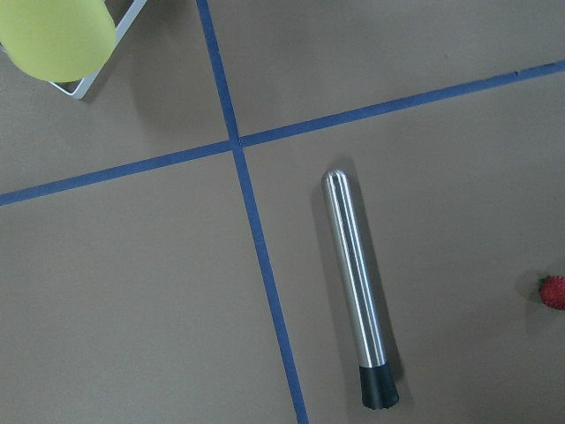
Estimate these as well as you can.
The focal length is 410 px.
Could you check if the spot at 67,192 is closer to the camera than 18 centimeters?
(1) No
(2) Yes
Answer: 1
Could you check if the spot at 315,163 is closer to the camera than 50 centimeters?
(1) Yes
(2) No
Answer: 1
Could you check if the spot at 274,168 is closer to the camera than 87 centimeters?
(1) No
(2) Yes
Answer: 2
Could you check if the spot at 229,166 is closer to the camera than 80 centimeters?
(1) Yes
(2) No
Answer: 1
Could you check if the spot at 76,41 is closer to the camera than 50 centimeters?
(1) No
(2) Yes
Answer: 2
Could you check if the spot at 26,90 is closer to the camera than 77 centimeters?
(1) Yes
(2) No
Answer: 1
